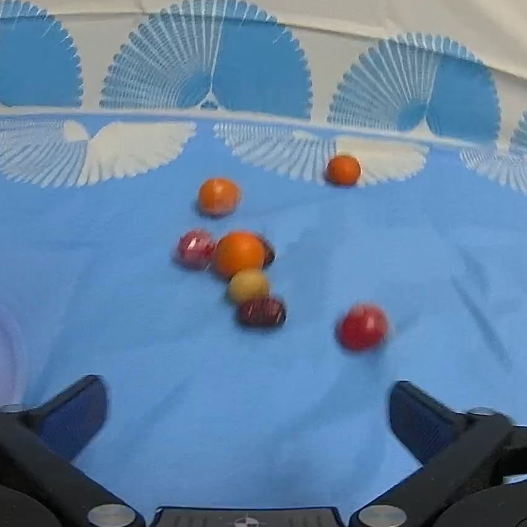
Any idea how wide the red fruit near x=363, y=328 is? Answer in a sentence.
For the red fruit near x=363, y=328, the width is 34 mm.
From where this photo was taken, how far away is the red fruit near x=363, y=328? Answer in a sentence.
From the lens, the red fruit near x=363, y=328 is about 286 mm away.
